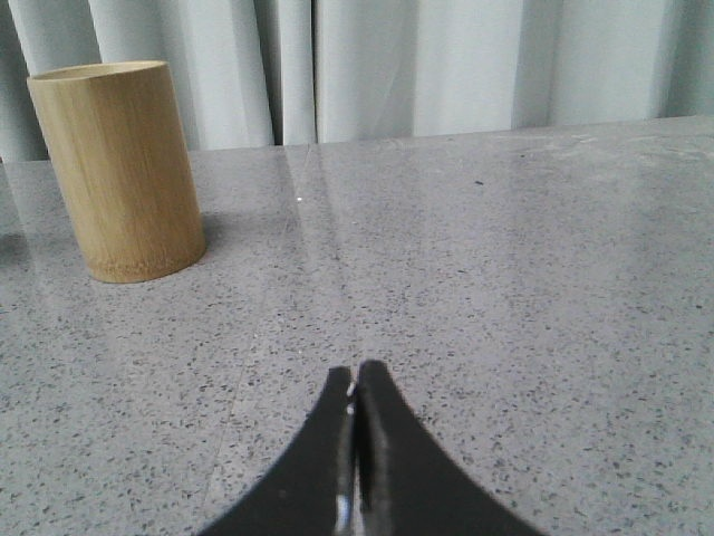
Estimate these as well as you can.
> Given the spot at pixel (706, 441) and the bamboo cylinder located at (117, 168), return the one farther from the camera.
bamboo cylinder located at (117, 168)
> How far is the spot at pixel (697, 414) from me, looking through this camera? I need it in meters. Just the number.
0.220
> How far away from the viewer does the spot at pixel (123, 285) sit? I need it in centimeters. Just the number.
35.6
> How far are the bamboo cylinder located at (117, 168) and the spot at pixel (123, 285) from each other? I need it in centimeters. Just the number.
7.8
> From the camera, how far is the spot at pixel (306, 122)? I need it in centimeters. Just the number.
66.2
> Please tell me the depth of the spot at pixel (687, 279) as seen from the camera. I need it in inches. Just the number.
12.4
